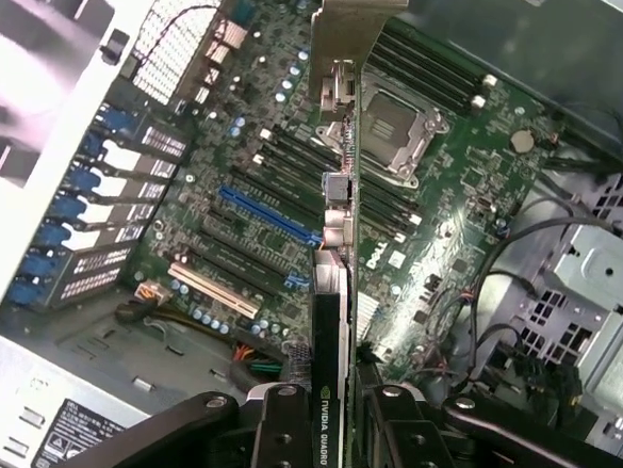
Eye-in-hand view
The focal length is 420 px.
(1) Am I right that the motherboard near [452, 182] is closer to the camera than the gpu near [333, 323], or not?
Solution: No
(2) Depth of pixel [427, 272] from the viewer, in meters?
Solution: That's 0.381 m.
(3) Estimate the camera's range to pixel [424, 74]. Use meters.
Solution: I'd say 0.367 m.
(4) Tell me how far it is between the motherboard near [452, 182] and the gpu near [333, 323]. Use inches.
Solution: It comes to 11.1 in.
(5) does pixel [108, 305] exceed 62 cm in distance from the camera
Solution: No
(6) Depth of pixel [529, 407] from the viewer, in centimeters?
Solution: Pixel [529, 407] sits about 31.1 cm away.
